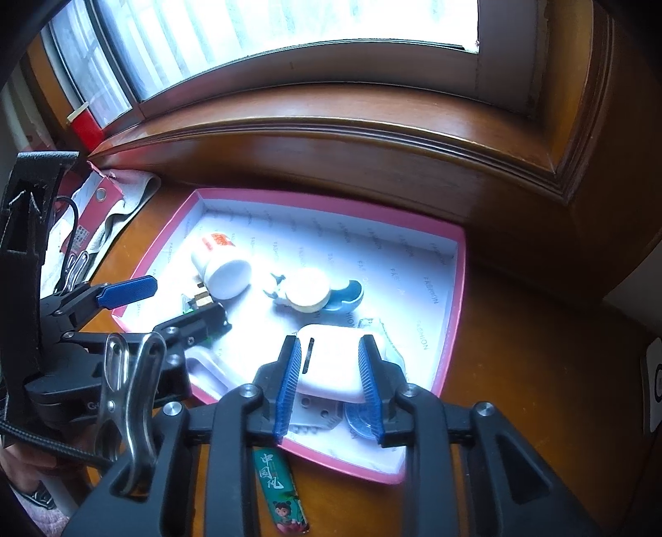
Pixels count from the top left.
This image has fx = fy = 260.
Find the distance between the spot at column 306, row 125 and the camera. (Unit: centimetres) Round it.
16

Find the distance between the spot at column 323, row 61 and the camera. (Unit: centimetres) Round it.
19

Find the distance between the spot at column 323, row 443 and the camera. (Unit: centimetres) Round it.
14

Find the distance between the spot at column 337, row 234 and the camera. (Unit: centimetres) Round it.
22

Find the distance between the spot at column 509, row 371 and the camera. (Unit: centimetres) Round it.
14

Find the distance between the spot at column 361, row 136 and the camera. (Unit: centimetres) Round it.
15

